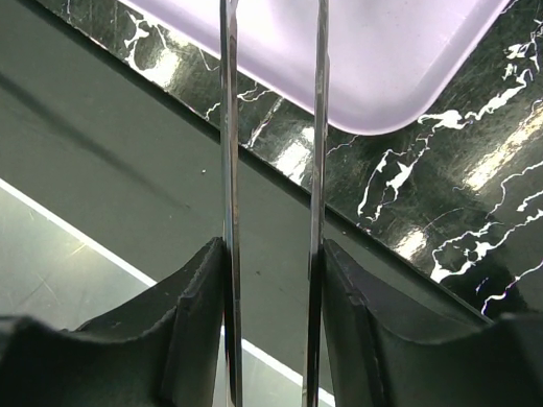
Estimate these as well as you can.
Q: Need depth of pixel column 368, row 161 from the camera. A rough figure will do. Tell me briefly.
A: 22 cm, roughly.
Q: Need depth of pixel column 442, row 231 from the camera. A rough figure will do. Tell me briefly.
A: 23 cm, roughly.
Q: Need depth of pixel column 522, row 229 from the camera. A rough figure will do. Tell me briefly.
A: 22 cm, roughly.
Q: Need depth of pixel column 243, row 162 from the camera. A rough figure will do. Tell me briefly.
A: 24 cm, roughly.
